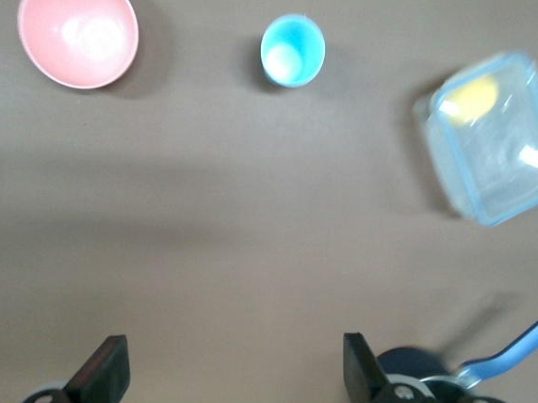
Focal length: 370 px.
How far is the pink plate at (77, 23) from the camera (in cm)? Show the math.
Actual size ≈ 14.0 cm
Edge pixels: (19, 33), (138, 33)
Size in the image = 138 - 19 = 119 px
Distance = focal length × actual size / size in the image = 370 × 14.0 / 119 = 43.5 cm
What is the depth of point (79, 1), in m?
0.45
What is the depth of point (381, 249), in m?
0.56
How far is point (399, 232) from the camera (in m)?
0.56
